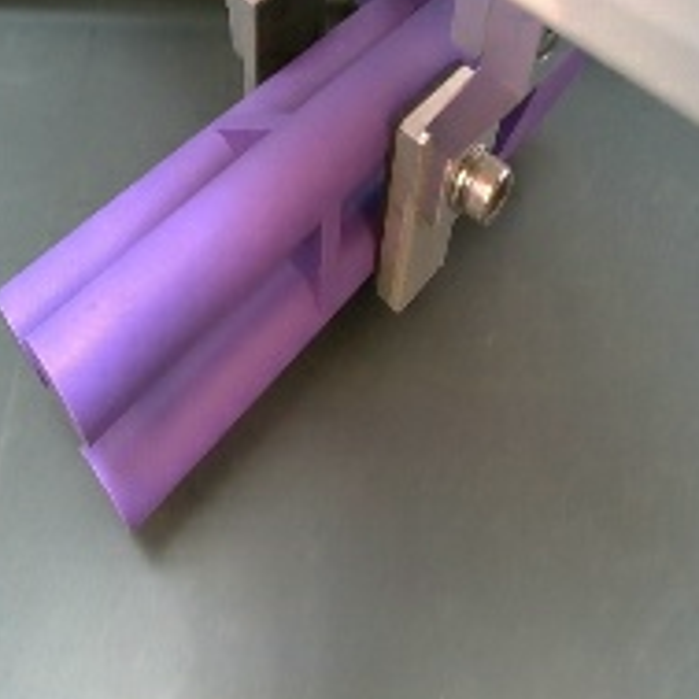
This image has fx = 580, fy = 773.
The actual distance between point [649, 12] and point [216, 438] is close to 9 cm.
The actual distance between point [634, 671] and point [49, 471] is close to 13 cm.
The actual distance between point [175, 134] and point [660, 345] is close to 14 cm.
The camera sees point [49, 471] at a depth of 12 cm.
